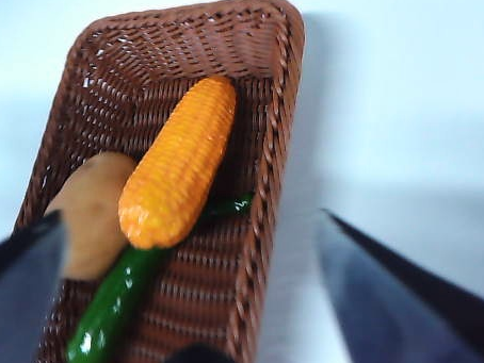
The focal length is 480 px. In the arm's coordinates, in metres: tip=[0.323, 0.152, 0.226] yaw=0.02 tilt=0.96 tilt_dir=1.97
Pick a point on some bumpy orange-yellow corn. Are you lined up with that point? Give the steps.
Bumpy orange-yellow corn: pixel (163, 199)
Going straight down, the gripper lands at: (351, 327)
Gap right in the image ≈ -0.081 m
Gap up in the image ≈ 0.064 m
Image right, in the arm's axes = (cos(yaw), sin(yaw)) = (cos(0.02), sin(0.02)) = (1.000, 0.020)
Image up, in the arm's axes = (-sin(yaw), cos(yaw)) = (-0.020, 1.000)
Move = gap right × image right + gap up × image up = -0.081 × (1.000, 0.020) + 0.064 × (-0.020, 1.000) = (-0.082, 0.062) m
New position = tip + move = (0.323, 0.152) + (-0.082, 0.062) = (0.241, 0.214) m
Length of the move = √((-0.082)² + 0.062²) = 0.103 m
Lined up (within 0.02 m)? 0.103 ≥ 0.02, so no
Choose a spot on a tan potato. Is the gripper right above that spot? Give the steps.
Tan potato: pixel (87, 199)
Going straight down, the gripper lands at: (351, 327)
Gap right in the image ≈ -0.144 m
Gap up in the image ≈ 0.077 m
Image right, in the arm's axes = (cos(yaw), sin(yaw)) = (cos(0.02), sin(0.02)) = (1.000, 0.020)
Image up, in the arm's axes = (-sin(yaw), cos(yaw)) = (-0.020, 1.000)
Move = gap right × image right + gap up × image up = -0.144 × (1.000, 0.020) + 0.077 × (-0.020, 1.000) = (-0.146, 0.074) m
New position = tip + move = (0.323, 0.152) + (-0.146, 0.074) = (0.177, 0.226) m
Length of the move = √((-0.146)² + 0.074²) = 0.164 m
Lined up (within 0.02 m)? 0.164 ≥ 0.02, so no
